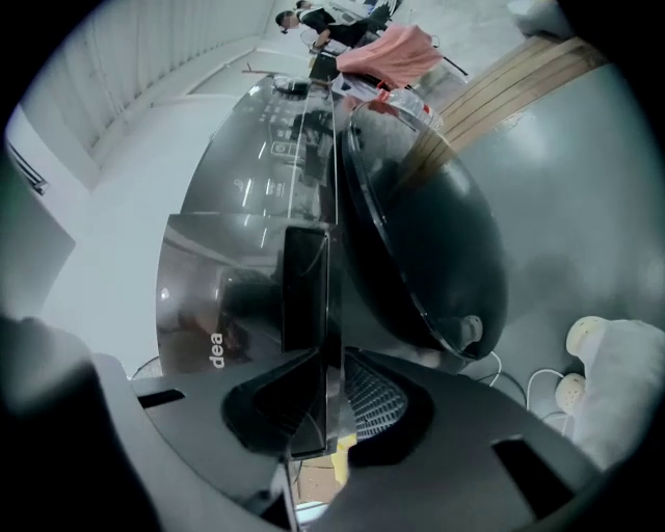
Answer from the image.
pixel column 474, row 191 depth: 36 cm
